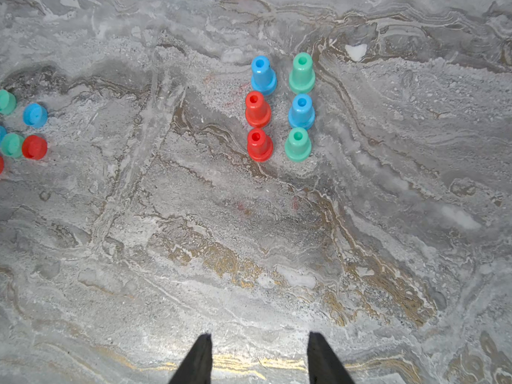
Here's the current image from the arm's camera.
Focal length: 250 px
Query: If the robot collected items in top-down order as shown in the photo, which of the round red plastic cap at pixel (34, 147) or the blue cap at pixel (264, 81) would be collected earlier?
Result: the blue cap
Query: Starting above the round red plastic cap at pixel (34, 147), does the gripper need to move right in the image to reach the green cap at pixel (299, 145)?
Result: yes
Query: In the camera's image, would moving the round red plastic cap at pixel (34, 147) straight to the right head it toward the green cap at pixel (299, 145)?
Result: yes
